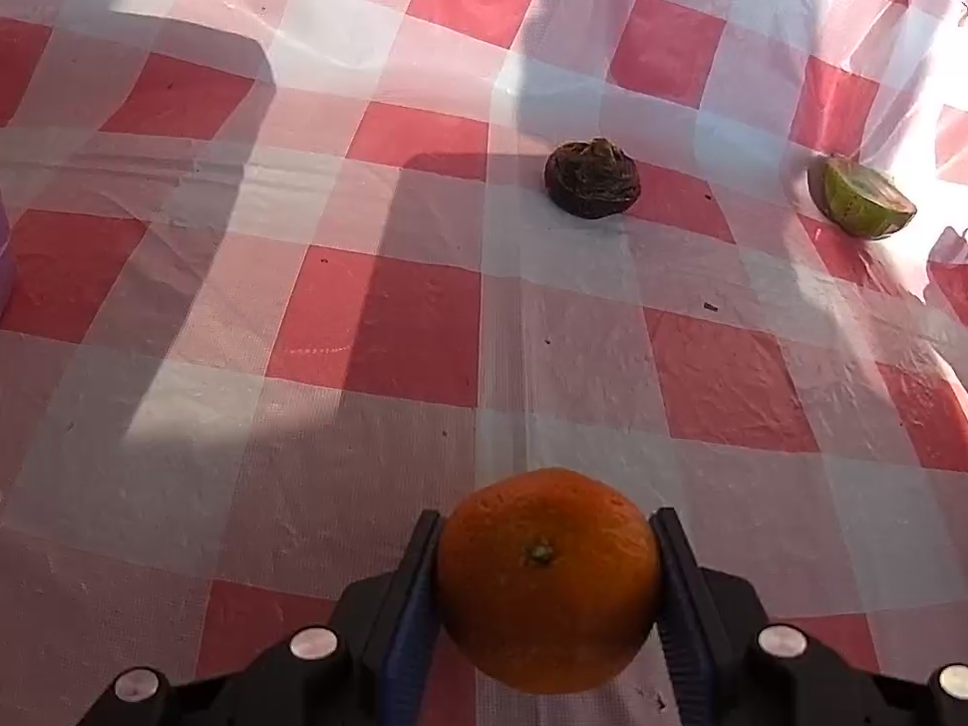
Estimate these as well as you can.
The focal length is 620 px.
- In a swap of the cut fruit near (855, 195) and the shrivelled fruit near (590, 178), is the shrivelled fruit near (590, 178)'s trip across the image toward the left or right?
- right
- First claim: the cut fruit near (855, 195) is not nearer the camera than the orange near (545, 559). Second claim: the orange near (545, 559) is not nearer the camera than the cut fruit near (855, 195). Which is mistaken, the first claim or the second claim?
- the second claim
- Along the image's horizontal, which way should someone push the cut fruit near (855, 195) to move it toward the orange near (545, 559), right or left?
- left
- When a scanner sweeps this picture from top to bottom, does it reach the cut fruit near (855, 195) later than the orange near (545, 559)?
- no
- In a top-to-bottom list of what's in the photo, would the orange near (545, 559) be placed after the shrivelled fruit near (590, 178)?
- yes
